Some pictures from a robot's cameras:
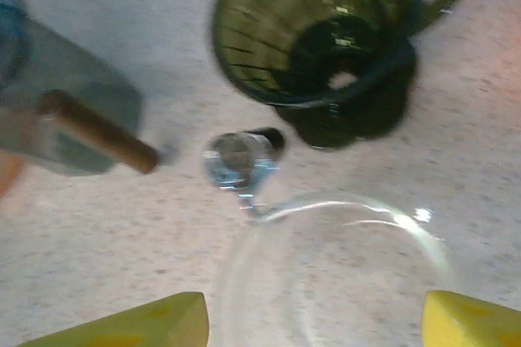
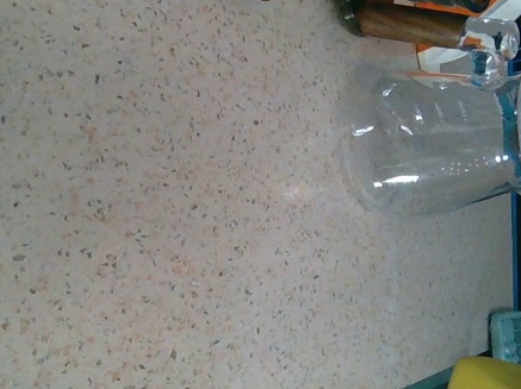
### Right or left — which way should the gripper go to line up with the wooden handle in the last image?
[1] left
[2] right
2

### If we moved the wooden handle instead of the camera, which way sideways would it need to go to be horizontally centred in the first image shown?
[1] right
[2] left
1

